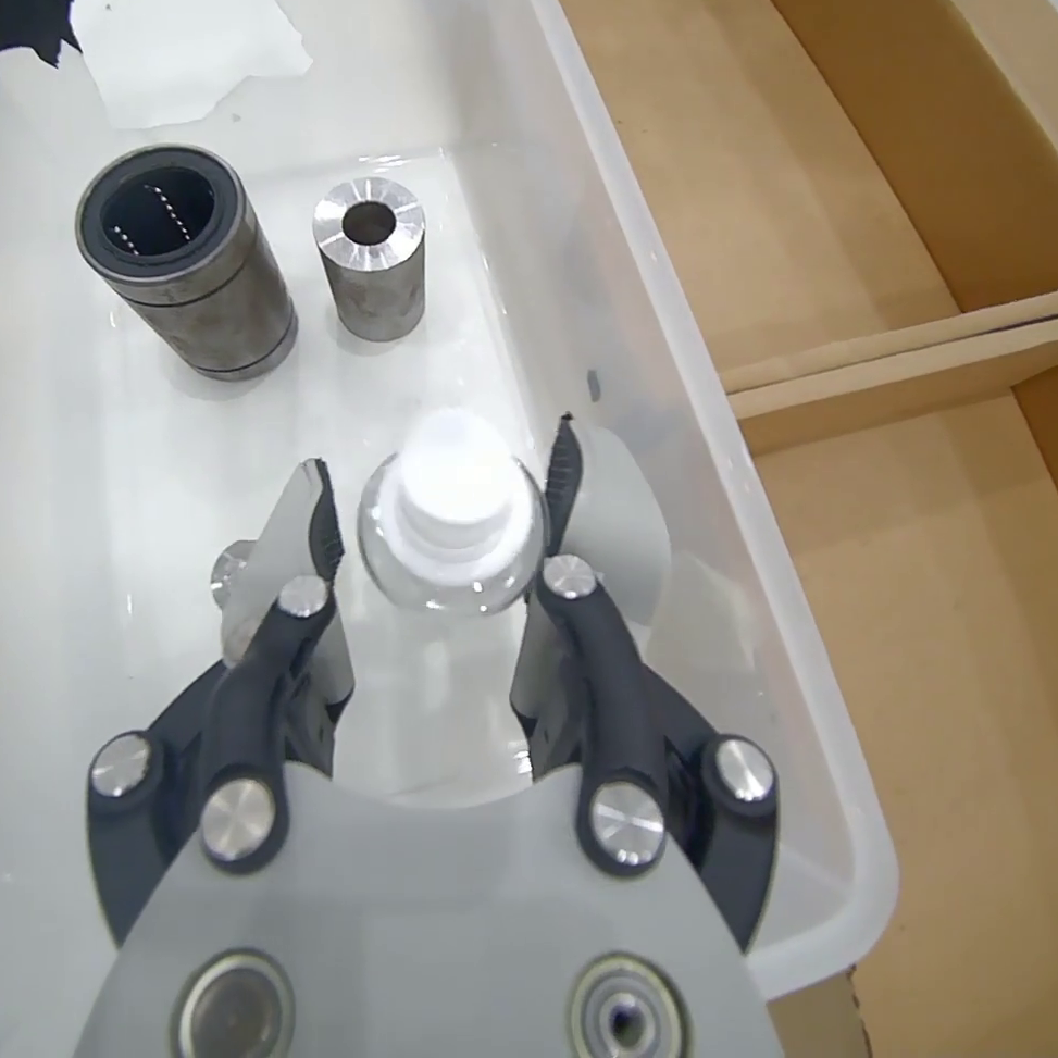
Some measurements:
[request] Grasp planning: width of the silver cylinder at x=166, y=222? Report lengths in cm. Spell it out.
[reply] five centimetres
